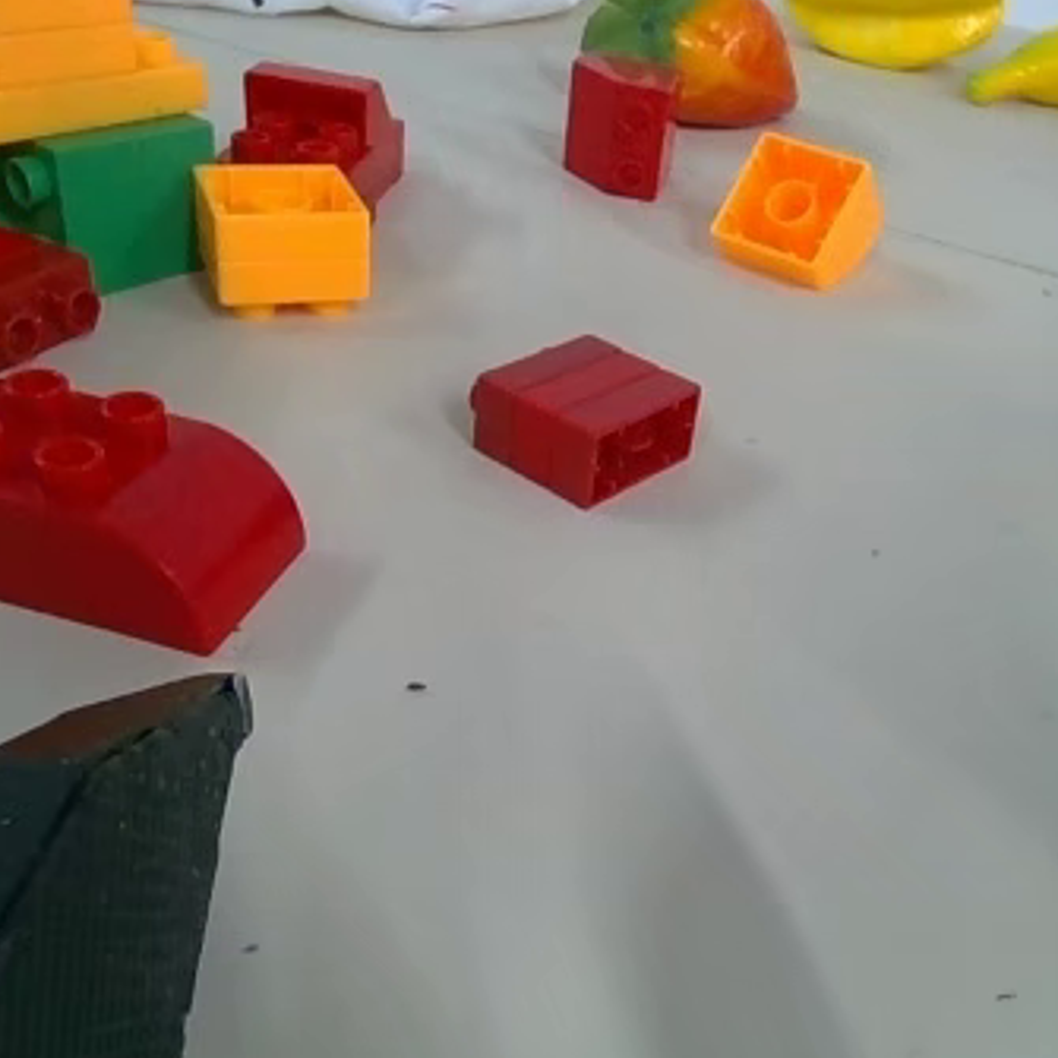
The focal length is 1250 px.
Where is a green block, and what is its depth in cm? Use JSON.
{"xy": [115, 200], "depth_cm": 25.4}
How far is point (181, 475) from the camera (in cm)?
18.4
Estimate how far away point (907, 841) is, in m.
0.163
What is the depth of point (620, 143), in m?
0.351
